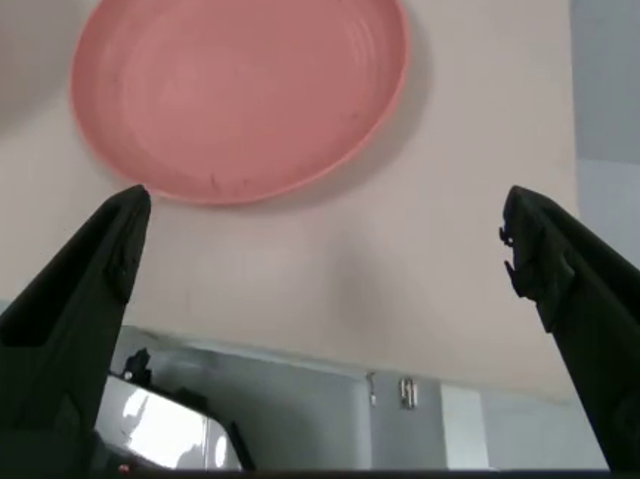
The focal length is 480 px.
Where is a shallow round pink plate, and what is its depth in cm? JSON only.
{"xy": [243, 56], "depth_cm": 25.6}
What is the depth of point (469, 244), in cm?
20.2
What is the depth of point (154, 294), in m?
0.209
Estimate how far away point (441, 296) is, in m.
0.195
